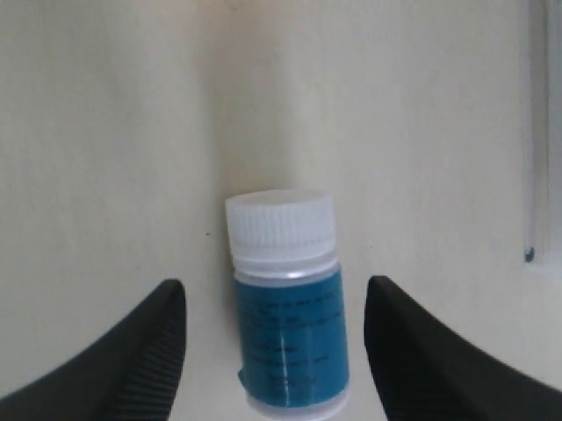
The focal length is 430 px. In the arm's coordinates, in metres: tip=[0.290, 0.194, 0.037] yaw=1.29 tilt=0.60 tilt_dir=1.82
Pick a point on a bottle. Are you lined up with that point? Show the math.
Bottle: pixel (290, 334)
Going straight down, the gripper lands at: (247, 290)
Gap right in the image ≈ 0.010 m
Gap up in the image ≈ -0.013 m
Image right, in the arm's axes = (cos(yaw), sin(yaw)) = (cos(1.29), sin(1.29)) = (0.277, 0.961)
Image up, in the arm's axes = (-sin(yaw), cos(yaw)) = (-0.961, 0.277)
Move = gap right · image right + gap up · image up = 0.010 · (0.277, 0.961) + (-0.013) · (-0.961, 0.277) = (0.015, 0.006) m
Goal = tip + move = (0.290, 0.194) + (0.015, 0.006) = (0.305, 0.200) m
Distance to move = √(0.015² + 0.006²) = 0.016 m
Lined up (within 0.02 m)? 0.016 < 0.02, so yes
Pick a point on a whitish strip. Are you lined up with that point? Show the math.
Whitish strip: pixel (537, 131)
Going straight down, the gripper lands at: (247, 290)
Gap right in the image ≈ 0.191 m
Gap up in the image ≈ 0.061 m
Image right, in the arm's axes = (cos(yaw), sin(yaw)) = (cos(1.29), sin(1.29)) = (0.277, 0.961)
Image up, in the arm's axes = (-sin(yaw), cos(yaw)) = (-0.961, 0.277)
Move = gap right · image right + gap up · image up = 0.191 · (0.277, 0.961) + 0.061 · (-0.961, 0.277) = (-0.006, 0.200) m
Goal = tip + move = (0.290, 0.194) + (-0.006, 0.200) = (0.284, 0.394) m
Distance to move = √((-0.006)² + 0.200²) = 0.200 m
Lined up (within 0.02 m)? 0.200 ≥ 0.02, so no
